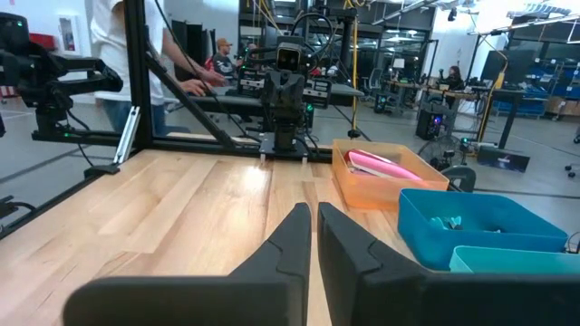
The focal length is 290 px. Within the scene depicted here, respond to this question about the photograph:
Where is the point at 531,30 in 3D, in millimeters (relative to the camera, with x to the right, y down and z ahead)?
(4150, -2294, 4949)

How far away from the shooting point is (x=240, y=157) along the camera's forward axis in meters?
0.762

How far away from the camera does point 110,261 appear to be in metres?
0.353

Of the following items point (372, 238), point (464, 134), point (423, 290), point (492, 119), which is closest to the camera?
point (423, 290)

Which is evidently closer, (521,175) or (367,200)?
(367,200)

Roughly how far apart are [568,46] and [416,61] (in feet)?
8.393

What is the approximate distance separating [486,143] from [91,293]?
4.962 meters

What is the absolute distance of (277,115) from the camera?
73.3 cm

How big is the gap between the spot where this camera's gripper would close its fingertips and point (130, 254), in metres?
0.346

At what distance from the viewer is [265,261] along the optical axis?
0.063 meters

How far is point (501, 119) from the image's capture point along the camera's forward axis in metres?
5.119

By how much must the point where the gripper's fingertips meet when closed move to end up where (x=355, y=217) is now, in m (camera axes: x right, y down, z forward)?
(0.108, 0.073, 0.401)

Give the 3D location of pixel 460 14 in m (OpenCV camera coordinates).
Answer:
(2.901, -2.515, 4.868)

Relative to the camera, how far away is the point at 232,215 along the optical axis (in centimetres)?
48.0

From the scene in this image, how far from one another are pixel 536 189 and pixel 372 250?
4151 millimetres

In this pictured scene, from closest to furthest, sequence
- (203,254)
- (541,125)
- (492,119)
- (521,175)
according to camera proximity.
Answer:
(203,254)
(521,175)
(492,119)
(541,125)

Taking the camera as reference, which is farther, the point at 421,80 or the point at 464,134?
the point at 421,80

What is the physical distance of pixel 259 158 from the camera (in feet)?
2.519

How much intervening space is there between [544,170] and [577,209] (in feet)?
4.314

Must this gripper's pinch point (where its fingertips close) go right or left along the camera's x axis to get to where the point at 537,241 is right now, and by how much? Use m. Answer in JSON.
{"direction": "right", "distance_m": 0.306}

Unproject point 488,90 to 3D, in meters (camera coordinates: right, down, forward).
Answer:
(2.914, -1.091, 4.230)

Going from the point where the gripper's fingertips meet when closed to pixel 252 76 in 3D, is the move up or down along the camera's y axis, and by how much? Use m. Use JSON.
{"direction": "up", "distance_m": 0.194}

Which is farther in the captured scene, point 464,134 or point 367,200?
point 464,134

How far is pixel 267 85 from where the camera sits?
0.561m

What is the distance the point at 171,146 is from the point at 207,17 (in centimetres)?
495.1

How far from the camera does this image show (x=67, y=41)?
14.986 ft

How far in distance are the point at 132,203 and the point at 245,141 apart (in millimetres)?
433
